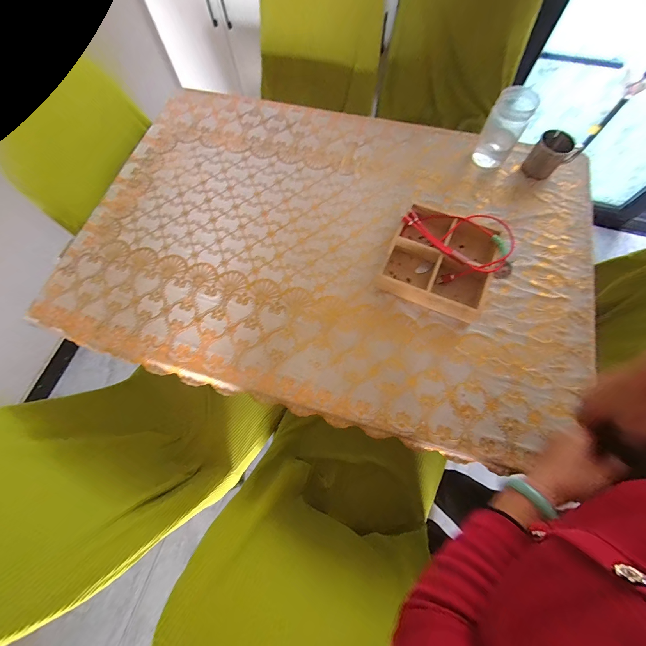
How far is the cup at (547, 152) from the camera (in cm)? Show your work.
Endpoints: (565, 132), (531, 179)
True size: about 13.0 cm
Size in the image = sqrt((565 - 531)^2 + (179 - 132)^2) = 58 px
Focal length: about 290 px
Distance = focal length * true size / size in the image = 290 * 13.0 / 58 = 65.0 cm
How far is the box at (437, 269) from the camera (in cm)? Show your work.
Endpoints: (394, 237), (497, 277)
True size: about 22.5 cm
Size in the image = sqrt((497 - 394)^2 + (277 - 237)^2) = 110 px
Distance = focal length * true size / size in the image = 290 * 22.5 / 110 = 59.3 cm
